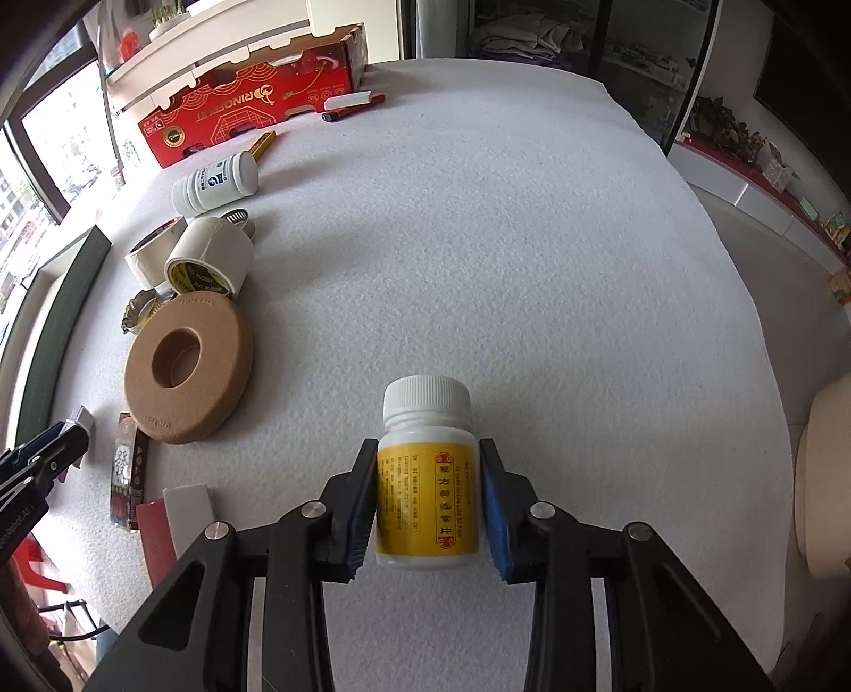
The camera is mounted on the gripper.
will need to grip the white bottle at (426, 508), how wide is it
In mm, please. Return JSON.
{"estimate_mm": 30}
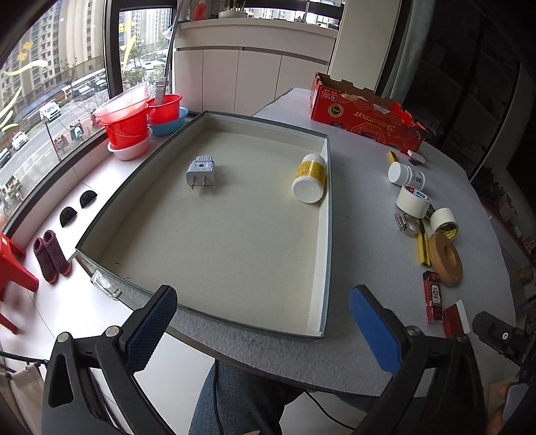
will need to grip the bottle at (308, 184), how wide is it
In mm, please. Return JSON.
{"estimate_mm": 32}
